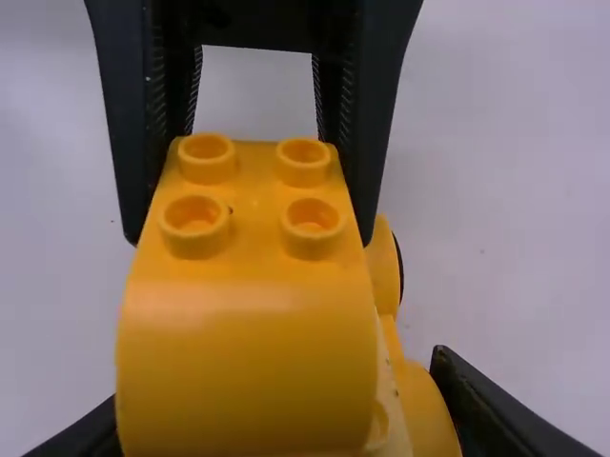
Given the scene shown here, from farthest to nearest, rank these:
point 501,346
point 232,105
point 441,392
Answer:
point 232,105, point 501,346, point 441,392

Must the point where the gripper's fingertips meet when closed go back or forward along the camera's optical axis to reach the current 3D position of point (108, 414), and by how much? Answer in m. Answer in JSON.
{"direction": "back", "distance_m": 0.032}

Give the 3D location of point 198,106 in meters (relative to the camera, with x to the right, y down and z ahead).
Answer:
(-0.056, -0.066, 0.192)

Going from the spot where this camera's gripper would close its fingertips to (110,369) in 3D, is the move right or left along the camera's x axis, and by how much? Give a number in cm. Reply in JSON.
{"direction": "left", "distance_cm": 5.7}

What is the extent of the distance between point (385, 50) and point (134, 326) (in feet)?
0.19

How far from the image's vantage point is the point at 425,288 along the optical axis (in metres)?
0.13

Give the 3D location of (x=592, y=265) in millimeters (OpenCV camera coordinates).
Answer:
(105, 12, 135)

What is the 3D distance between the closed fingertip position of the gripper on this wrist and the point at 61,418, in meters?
0.07

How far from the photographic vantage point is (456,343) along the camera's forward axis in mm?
115

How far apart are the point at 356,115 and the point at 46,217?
0.13 metres

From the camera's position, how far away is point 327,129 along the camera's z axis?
3.68 inches

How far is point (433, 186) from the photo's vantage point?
0.16 metres

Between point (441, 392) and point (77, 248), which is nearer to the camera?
point (441, 392)

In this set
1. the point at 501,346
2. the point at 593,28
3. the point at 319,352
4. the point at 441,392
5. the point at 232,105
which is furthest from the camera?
the point at 593,28

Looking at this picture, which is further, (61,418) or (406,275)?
(406,275)

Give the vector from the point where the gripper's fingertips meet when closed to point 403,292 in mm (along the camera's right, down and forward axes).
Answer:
(32, -15, 31)

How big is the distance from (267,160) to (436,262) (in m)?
0.09

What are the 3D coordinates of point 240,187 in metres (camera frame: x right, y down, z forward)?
(-0.011, -0.008, 0.063)

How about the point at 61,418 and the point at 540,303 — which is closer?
the point at 61,418

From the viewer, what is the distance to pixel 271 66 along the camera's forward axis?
0.22 meters

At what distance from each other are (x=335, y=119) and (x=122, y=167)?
0.171ft

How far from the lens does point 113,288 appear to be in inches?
4.86

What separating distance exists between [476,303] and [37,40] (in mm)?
291

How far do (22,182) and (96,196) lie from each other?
34 mm

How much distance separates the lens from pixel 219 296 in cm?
4.7

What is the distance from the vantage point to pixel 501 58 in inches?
9.34

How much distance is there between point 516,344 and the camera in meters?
0.12
